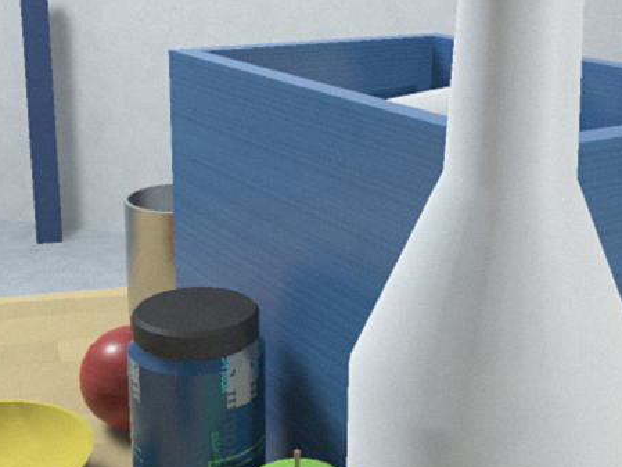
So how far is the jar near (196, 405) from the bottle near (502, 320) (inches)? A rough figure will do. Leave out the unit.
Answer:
11
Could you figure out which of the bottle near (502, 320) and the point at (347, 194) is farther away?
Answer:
point at (347, 194)
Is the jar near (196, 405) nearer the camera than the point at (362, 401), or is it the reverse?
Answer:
point at (362, 401)
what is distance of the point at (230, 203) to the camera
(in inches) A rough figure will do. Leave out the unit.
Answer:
22
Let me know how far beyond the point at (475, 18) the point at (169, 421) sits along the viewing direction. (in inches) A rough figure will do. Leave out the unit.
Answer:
10
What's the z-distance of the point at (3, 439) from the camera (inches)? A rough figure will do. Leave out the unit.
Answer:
22
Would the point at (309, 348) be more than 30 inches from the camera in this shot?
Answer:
No.
